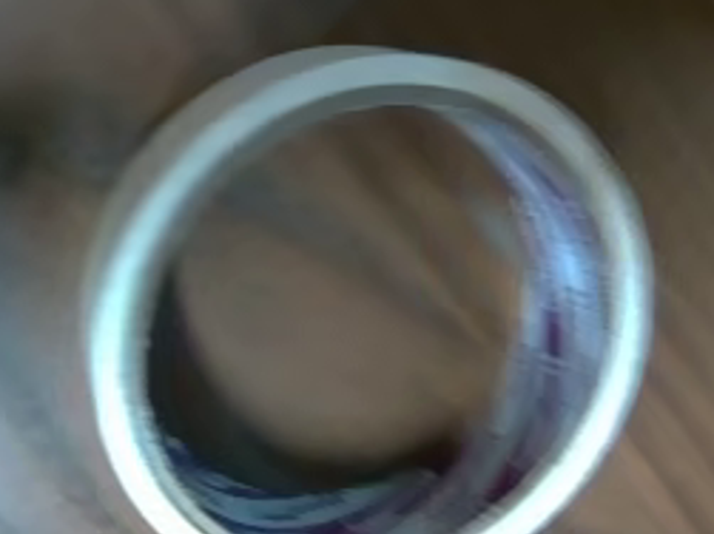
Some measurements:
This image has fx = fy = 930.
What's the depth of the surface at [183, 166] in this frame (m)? Looking through the camera, the surface at [183, 166] is about 0.128 meters away.
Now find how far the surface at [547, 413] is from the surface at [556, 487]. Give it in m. The distance separating the surface at [556, 487] and the surface at [547, 413] is roughly 0.014 meters.
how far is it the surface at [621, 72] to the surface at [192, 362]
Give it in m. As the crow flies, the surface at [621, 72] to the surface at [192, 362] is 0.093 meters.
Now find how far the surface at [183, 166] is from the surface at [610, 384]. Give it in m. The estimated distance from the surface at [183, 166] to the surface at [610, 384] is 0.080 meters.
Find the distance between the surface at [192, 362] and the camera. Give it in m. By my estimate, the surface at [192, 362] is 0.160 meters from the camera.
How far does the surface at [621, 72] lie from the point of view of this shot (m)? The surface at [621, 72] is at a depth of 0.173 meters.
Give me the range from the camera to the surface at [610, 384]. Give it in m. The z-distance from the camera to the surface at [610, 384] is 0.159 meters.
